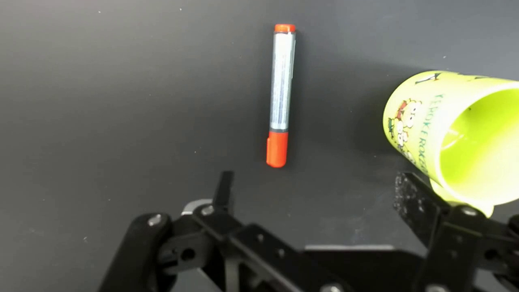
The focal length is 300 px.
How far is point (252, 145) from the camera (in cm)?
29.8
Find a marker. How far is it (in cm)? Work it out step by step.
Location: (284, 50)
Endpoints: (276, 167), (285, 24)
Apparent size = sqrt((285 - 276)^2 + (167 - 24)^2) = 143 px
Actual size ≈ 12.8 cm
Distance from the camera = focal length * actual size / apparent size = 300 * 12.8 / 143 = 26.9 cm
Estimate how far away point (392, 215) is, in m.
0.323
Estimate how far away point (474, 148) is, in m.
0.259
